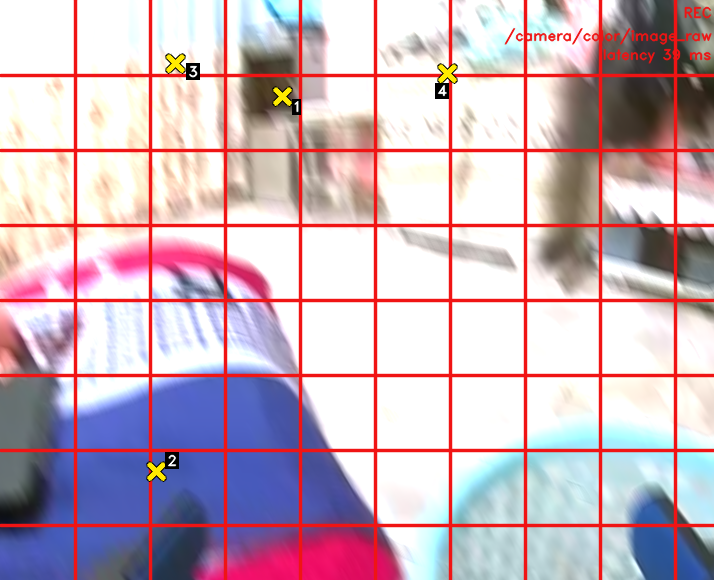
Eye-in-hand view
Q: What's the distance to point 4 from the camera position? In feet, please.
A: 6.1 ft
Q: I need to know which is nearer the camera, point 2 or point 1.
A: point 2
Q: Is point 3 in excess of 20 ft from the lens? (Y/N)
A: N
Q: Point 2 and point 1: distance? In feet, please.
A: 8.9 ft
